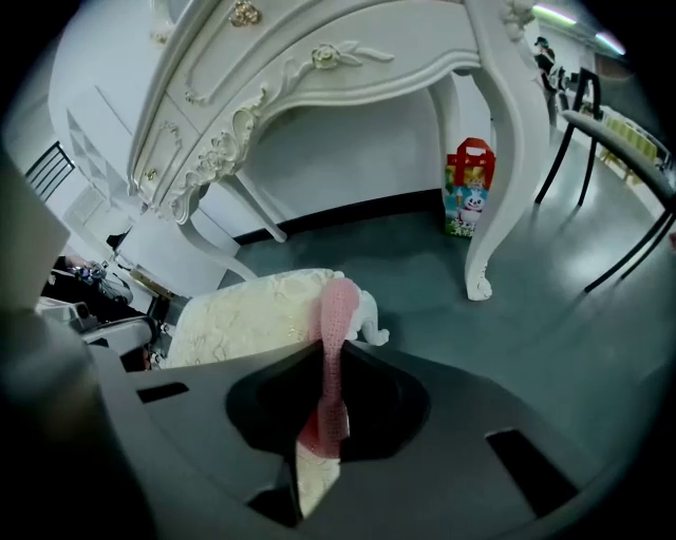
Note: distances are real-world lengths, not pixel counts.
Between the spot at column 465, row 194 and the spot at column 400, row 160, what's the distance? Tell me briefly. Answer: They're about 27.6cm apart.
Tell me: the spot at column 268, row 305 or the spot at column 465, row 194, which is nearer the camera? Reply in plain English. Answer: The spot at column 268, row 305, by the look of it.
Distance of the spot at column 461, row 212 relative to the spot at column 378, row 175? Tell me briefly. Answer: My estimate is 35.1cm.
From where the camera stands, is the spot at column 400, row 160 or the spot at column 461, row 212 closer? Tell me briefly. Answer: I'd say the spot at column 461, row 212.
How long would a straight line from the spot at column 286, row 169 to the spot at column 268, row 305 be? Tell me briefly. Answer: Best guess: 71.3cm.
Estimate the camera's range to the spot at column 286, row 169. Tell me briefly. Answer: The camera is 64.9cm from the spot at column 286, row 169.
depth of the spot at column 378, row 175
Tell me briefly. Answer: About 60.3cm.
